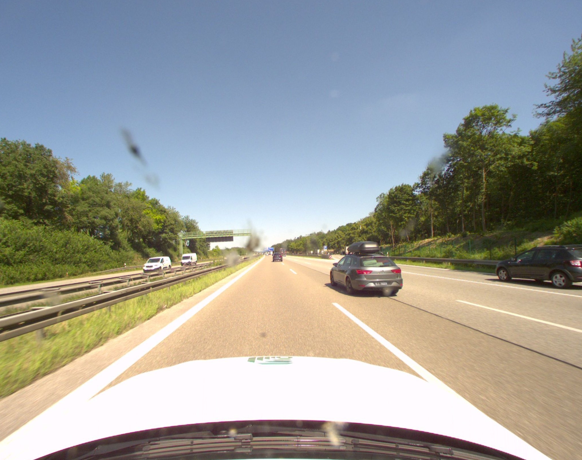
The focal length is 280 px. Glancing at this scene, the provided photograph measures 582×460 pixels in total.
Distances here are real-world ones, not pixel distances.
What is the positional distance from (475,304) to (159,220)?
217ft

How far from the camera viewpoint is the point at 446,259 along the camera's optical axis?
29560mm

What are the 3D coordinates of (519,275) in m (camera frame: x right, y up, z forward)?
(9.81, -2.00, 12.89)

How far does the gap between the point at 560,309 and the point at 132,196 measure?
68887mm

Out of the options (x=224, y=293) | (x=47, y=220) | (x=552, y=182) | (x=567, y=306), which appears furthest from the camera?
(x=552, y=182)

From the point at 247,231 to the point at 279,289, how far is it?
68.1 m

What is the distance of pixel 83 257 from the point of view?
1429 inches

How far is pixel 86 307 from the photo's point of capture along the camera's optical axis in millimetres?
4998

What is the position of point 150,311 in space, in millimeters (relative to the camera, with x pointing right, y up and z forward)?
(-3552, -2030, 6506)

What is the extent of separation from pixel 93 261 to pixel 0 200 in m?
12.3

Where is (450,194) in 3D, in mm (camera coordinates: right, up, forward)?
(27395, 5931, 51703)

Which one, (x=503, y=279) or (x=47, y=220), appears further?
(x=47, y=220)

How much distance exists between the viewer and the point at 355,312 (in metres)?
7.22

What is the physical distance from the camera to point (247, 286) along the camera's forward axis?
13166 mm

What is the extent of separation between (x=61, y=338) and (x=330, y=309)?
5.99 metres

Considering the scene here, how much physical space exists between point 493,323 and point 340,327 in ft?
10.4

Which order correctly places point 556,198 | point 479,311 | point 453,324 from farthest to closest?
1. point 556,198
2. point 479,311
3. point 453,324

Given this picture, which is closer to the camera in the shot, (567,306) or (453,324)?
(453,324)

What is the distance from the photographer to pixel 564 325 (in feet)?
19.5

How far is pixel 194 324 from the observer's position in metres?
5.95

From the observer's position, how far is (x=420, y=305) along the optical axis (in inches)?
317

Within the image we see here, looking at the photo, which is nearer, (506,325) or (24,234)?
(506,325)

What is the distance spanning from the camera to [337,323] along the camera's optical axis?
607 cm
